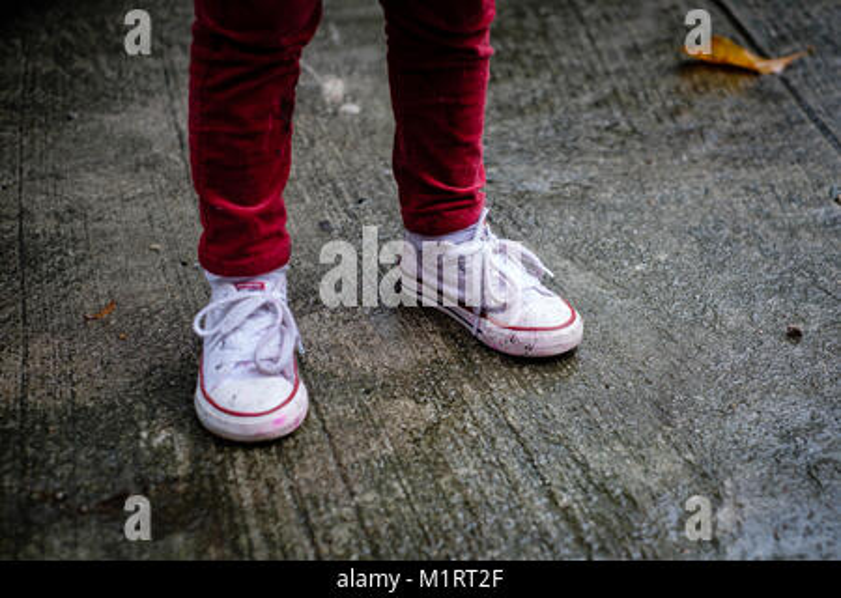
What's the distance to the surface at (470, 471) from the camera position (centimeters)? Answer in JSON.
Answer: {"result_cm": 76.3}
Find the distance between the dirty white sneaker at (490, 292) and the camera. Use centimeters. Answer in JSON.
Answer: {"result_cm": 84.0}
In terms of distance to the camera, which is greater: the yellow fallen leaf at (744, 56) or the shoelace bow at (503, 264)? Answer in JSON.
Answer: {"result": "yellow fallen leaf"}
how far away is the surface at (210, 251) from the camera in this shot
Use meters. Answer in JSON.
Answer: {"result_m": 0.771}
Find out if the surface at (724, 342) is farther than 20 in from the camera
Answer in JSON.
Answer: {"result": true}
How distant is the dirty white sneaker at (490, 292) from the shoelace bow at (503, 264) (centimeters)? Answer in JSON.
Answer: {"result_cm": 2.6}
